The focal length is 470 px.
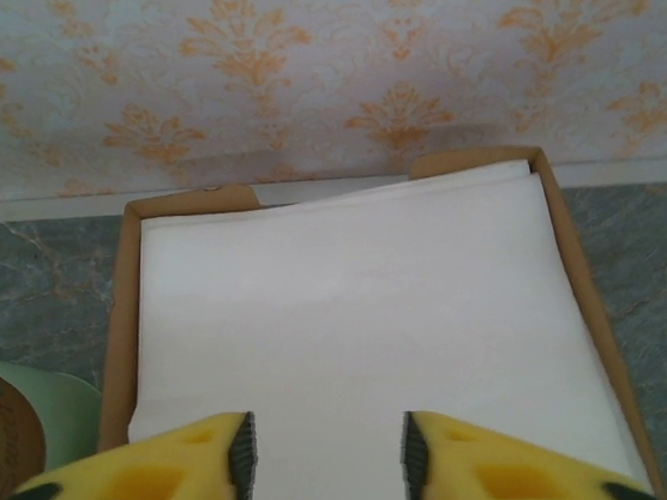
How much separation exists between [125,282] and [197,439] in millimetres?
169

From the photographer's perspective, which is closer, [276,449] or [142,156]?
[276,449]

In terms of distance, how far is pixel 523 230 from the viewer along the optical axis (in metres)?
0.223

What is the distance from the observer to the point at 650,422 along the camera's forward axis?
0.741 feet

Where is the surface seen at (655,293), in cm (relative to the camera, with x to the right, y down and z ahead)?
(17.3, 2.3, 25.1)

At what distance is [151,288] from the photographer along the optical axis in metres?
0.227

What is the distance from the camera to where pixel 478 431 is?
7.9cm

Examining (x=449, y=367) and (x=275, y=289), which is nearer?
(x=449, y=367)

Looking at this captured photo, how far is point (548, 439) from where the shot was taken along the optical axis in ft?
0.605

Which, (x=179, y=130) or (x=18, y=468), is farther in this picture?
(x=179, y=130)

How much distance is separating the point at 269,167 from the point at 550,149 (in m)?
0.176

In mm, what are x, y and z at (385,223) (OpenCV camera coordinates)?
(26, -13, 237)

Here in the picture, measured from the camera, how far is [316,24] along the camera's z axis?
0.672ft

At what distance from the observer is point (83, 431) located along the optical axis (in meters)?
0.208

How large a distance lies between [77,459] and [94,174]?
182mm

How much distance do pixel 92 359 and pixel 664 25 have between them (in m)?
0.329

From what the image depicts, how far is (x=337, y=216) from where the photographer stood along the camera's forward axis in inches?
9.51
